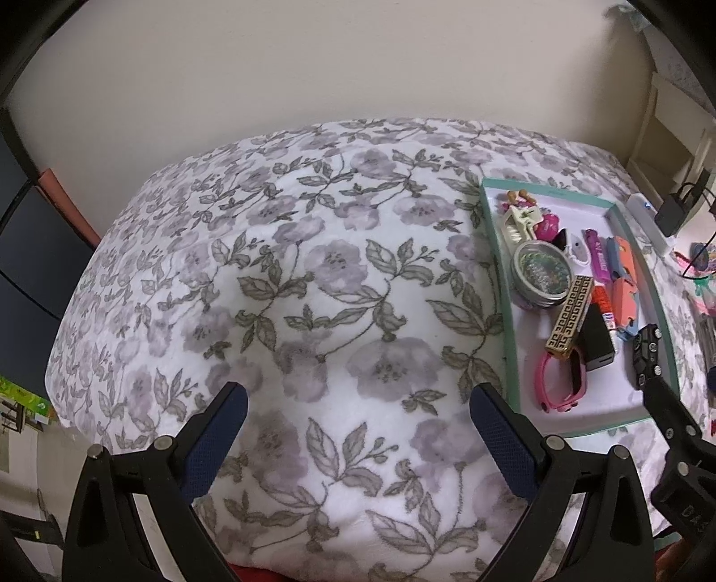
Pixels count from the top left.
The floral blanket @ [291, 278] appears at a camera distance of 11.7 inches.
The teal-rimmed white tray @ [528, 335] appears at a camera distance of 8.7 inches.
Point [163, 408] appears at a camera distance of 9.6 inches.
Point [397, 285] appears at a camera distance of 10.7 inches.
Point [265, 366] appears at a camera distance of 9.9 inches.
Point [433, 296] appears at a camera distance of 10.2 inches.
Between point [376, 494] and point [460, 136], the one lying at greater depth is point [460, 136].
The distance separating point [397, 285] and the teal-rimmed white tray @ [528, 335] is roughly 5.5 inches.
